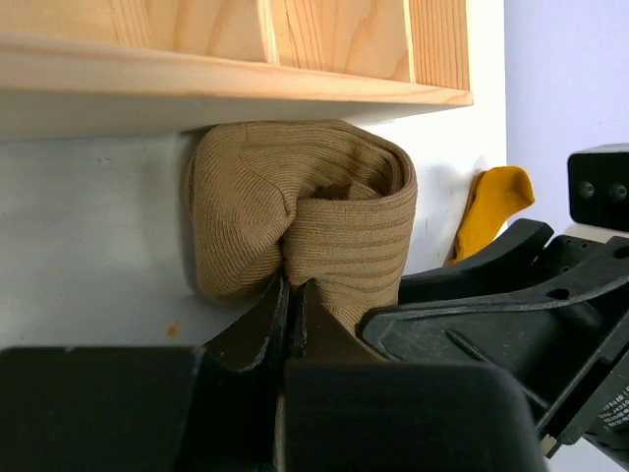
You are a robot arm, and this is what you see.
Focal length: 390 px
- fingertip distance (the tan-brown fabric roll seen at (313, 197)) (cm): 3.5
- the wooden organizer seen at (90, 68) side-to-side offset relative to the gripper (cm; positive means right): -2.5
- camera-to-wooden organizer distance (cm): 5.3
